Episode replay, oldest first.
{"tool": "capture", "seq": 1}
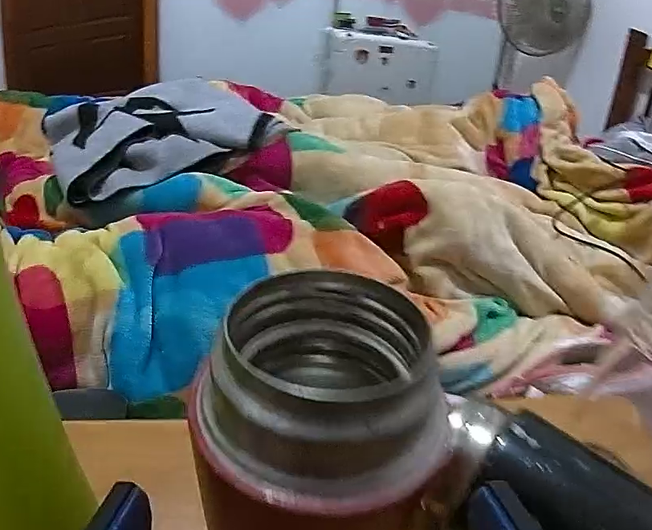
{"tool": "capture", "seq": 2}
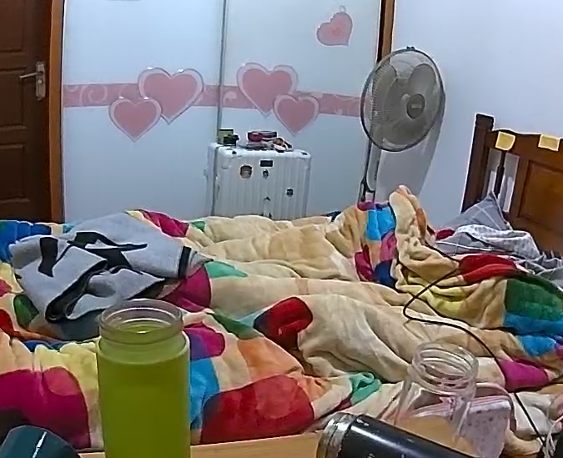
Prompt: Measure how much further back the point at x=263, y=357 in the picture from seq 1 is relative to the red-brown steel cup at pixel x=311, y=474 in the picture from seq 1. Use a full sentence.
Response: The point at x=263, y=357 in the picture from seq 1 is more remote from the camera than the red-brown steel cup at pixel x=311, y=474 in the picture from seq 1 by 2.0 centimeters.

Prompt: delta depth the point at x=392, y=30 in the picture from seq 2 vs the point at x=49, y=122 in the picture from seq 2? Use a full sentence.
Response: The depth gap between the point at x=49, y=122 in the picture from seq 2 and the farther point at x=392, y=30 in the picture from seq 2 is 42.6 centimeters.

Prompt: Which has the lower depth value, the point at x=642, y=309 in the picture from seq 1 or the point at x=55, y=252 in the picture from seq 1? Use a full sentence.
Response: Comparing how far the point at x=642, y=309 in the picture from seq 1 and the point at x=55, y=252 in the picture from seq 1 are from the camera, the nearer is the point at x=642, y=309 in the picture from seq 1.

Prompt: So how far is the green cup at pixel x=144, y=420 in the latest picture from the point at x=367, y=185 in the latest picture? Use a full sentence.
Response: The real-world distance between the green cup at pixel x=144, y=420 in the latest picture and the point at x=367, y=185 in the latest picture is approximately 215.7 centimeters.

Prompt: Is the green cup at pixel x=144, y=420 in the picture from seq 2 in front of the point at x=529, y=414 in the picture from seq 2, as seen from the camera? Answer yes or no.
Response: yes

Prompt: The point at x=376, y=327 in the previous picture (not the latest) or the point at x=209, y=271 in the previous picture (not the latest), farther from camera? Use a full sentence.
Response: Comparing the point at x=376, y=327 in the previous picture (not the latest) with the point at x=209, y=271 in the previous picture (not the latest), the object at greater depth is the point at x=209, y=271 in the previous picture (not the latest).

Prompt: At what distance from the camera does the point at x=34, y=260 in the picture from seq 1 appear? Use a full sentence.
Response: The distance between the lens and the point at x=34, y=260 in the picture from seq 1 is 39.8 centimeters.

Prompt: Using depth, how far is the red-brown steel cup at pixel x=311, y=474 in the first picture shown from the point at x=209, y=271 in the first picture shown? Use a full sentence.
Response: The vector from the red-brown steel cup at pixel x=311, y=474 in the first picture shown to the point at x=209, y=271 in the first picture shown has a length of 35.2 centimeters.

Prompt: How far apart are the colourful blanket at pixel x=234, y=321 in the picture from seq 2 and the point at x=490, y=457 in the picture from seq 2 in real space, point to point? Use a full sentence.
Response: Measured in 3D, the distance from the colourful blanket at pixel x=234, y=321 in the picture from seq 2 to the point at x=490, y=457 in the picture from seq 2 is 45.7 centimeters.

